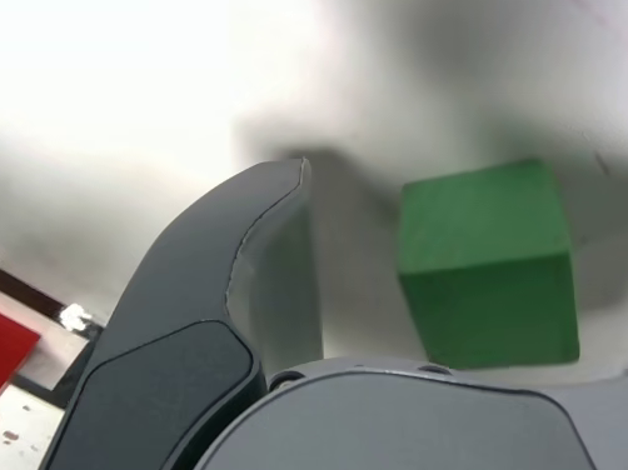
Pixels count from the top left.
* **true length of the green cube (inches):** 2.1
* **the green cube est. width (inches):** 1.5
